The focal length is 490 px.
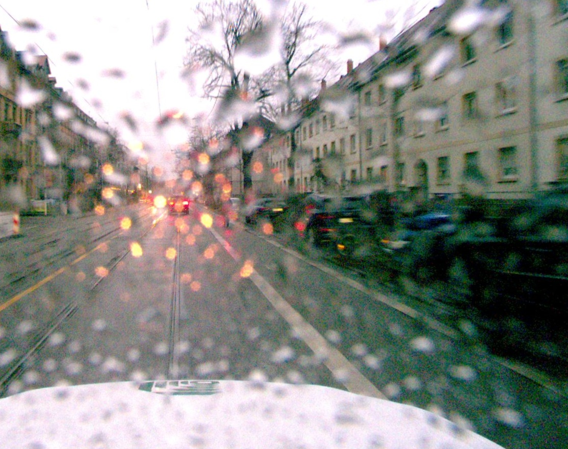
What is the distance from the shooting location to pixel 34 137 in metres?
52.6

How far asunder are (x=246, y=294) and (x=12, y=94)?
4792cm

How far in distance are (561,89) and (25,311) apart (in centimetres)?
2195

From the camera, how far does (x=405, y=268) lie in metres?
10.2

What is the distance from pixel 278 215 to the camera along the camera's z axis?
2318 cm

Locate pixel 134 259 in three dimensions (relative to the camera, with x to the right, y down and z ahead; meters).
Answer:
(-3.76, 0.88, 11.87)

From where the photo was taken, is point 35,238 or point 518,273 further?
point 35,238

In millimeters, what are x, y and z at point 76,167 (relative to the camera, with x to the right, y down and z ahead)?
(-32501, -8700, 71685)

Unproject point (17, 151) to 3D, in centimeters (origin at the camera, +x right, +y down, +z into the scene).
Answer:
(-2801, -739, 4688)

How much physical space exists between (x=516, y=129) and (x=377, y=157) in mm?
15344

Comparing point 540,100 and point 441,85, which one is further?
point 441,85

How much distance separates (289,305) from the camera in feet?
24.0

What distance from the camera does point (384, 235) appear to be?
1355 cm

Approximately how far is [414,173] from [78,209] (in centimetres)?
3324

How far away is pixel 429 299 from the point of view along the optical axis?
8.48m

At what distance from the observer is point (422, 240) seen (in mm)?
10572

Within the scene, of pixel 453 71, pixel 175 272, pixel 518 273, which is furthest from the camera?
pixel 453 71

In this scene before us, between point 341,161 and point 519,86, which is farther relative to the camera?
point 341,161

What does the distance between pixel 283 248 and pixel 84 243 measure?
675 centimetres

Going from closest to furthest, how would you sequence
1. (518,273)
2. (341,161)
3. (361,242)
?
1. (518,273)
2. (361,242)
3. (341,161)

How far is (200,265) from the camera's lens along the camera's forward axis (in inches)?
432

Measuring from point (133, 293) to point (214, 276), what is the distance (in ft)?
7.40

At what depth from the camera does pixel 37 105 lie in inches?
2140
